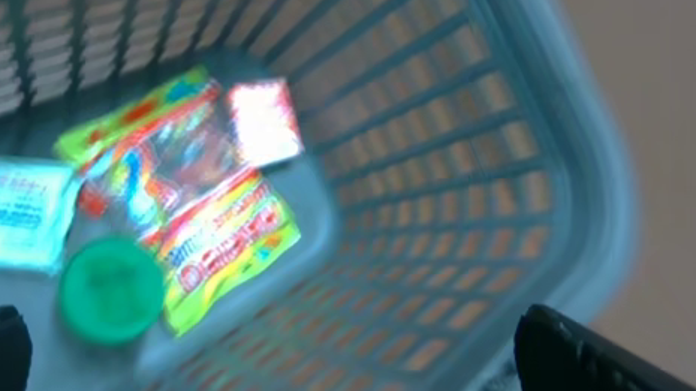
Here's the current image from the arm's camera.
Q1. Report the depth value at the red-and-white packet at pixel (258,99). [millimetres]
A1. 448 mm

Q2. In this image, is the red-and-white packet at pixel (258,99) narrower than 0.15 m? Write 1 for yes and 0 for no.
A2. 1

